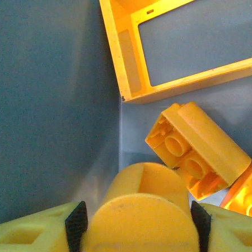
- wrist camera: gripper needs up or down to point at the yellow round brick near (147, 185)?
- up
- I need to line up with the yellow bricks near (198, 148). How far sideways?
- 0.029 m right
- Report the depth value at the grey bin near (23, 112).
- 0.088 m
- Relative to the claw's center line in the wrist camera, how far up or down is the grey bin near (23, 112)?
- 0.041 m up
- Gripper needs to go left or right to reach the grey bin near (23, 112)?
- left
- What's the lateral misalignment of the yellow round brick near (147, 185) relative to the jaws?
- 0.003 m right
- How much farther forward along the approach axis is the yellow bricks near (198, 148) than the fingertips?
- 0.023 m
